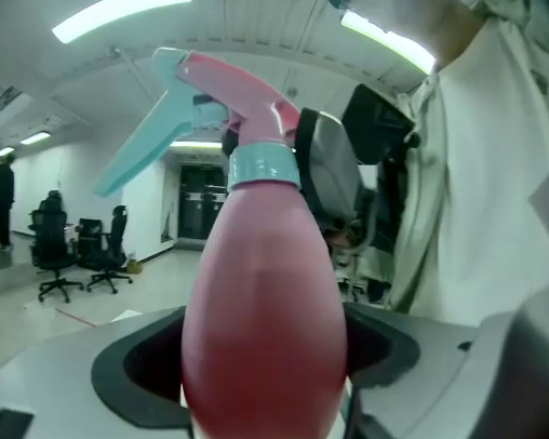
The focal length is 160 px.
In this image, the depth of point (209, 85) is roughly 7.9cm.
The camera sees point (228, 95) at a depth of 8.1cm.
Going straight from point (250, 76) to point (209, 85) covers 2.6cm.
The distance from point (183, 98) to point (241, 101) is 4.5cm.
